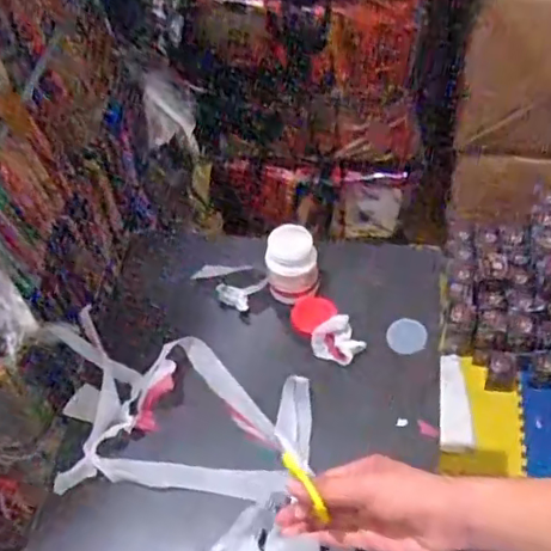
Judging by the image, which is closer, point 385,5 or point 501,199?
point 385,5

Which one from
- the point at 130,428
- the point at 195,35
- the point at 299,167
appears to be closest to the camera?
the point at 130,428

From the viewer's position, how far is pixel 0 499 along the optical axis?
104.7cm

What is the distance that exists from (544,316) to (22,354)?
103.3 cm

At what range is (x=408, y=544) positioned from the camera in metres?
0.517

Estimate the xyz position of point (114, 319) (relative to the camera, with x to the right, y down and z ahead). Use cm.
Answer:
(-19.1, 5.3, 81.7)

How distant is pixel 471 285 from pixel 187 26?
2.537 feet

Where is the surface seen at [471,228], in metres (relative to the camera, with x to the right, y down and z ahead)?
(0.457, -0.108, 1.580)

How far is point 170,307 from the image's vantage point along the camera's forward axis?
2.671 feet

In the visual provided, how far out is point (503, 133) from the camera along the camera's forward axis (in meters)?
1.429

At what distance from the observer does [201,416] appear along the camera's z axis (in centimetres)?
72.4

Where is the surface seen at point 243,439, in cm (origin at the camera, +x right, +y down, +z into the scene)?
(-3.4, 17.1, 70.5)

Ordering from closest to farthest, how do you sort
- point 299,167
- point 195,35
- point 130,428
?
point 130,428 → point 195,35 → point 299,167

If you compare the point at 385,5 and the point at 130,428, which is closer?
the point at 130,428

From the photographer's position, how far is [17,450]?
0.926m

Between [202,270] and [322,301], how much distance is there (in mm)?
149

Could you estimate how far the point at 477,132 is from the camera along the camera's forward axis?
1431 mm

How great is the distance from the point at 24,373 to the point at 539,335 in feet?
3.356

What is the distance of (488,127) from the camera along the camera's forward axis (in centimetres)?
141.8

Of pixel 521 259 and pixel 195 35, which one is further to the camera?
pixel 521 259

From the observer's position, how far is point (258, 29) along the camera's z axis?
49.14 inches

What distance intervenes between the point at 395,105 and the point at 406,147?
0.106m

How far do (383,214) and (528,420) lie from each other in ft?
1.788
